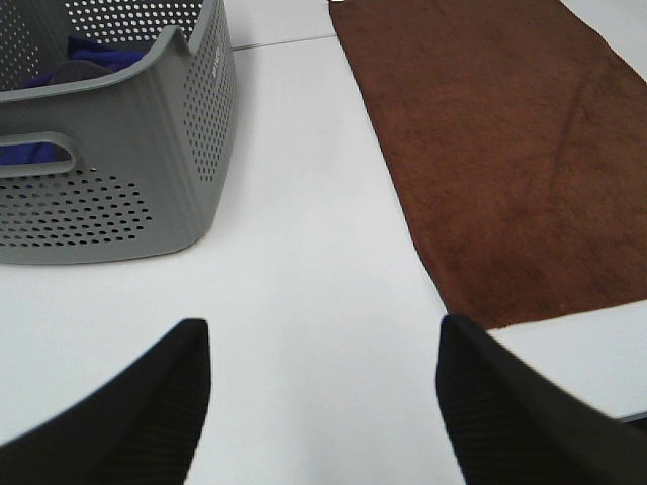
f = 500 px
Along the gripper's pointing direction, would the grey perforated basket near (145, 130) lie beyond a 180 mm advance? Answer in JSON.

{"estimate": true}

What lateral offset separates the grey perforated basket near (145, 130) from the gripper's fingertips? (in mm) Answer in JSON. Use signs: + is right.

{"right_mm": -121}

